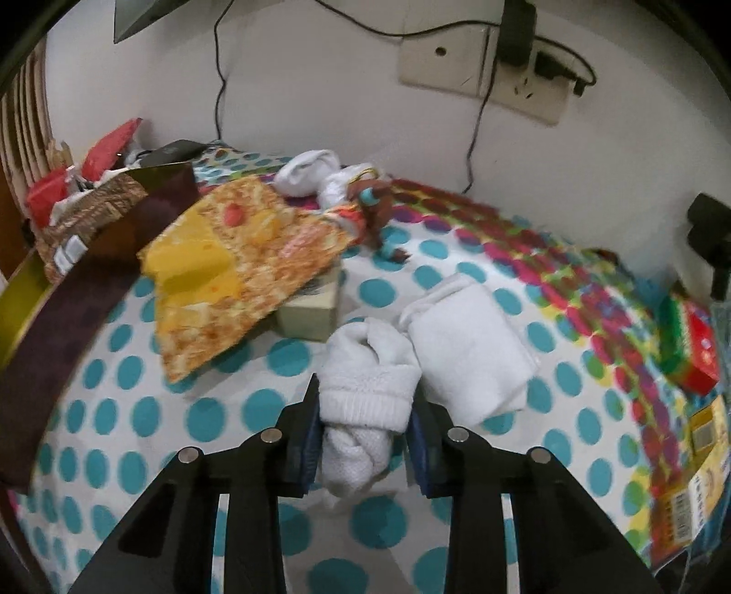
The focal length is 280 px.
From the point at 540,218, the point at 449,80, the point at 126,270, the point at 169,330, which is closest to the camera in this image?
the point at 169,330

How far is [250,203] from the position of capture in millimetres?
150

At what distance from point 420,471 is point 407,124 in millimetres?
316

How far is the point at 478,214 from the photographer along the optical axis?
261 mm

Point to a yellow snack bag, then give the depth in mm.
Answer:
(238, 261), 148 mm

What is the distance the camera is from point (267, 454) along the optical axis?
69mm

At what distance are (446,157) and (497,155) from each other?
0.059m

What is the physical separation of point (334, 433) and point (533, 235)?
0.273 m

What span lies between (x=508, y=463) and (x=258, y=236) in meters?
0.159

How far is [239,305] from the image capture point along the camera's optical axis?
13.3 centimetres

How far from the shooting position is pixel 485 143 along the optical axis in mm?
238

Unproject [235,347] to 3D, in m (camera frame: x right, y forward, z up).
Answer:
(-0.074, 0.148, -0.021)

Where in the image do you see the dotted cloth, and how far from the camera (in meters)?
(206, 416), 0.119 meters

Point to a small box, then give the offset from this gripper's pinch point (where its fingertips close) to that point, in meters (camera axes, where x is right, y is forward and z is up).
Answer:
[311,306], offset (-0.027, 0.005, 0.038)

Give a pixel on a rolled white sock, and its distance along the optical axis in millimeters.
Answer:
(366, 398), 91 millimeters

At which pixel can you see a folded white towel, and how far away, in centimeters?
[471,352], 9.8 centimeters

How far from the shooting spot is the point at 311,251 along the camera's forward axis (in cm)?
14.2

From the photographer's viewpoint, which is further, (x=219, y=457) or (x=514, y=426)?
(x=514, y=426)

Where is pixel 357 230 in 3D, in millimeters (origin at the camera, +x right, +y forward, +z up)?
(-5, 191, 55)

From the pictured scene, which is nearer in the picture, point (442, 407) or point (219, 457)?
point (219, 457)

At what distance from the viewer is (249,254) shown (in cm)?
15.0

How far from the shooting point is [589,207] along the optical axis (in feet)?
0.726
